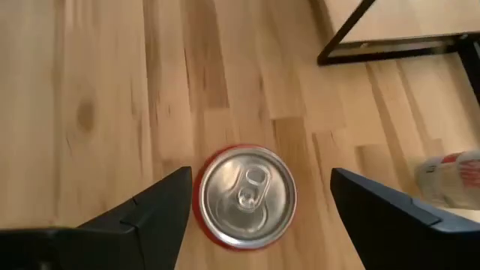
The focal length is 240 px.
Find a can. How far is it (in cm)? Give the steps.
Location: (244, 203)
Opposite edges: (244, 145), (244, 250)
Apparent size = 250 - 145 = 105 px
Actual size ≈ 5.6 cm
Distance from the camera = focal length · actual size / apparent size = 240 · 5.6 / 105 = 12.8 cm
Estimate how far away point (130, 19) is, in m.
0.29
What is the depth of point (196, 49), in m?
0.29
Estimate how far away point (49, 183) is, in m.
0.23
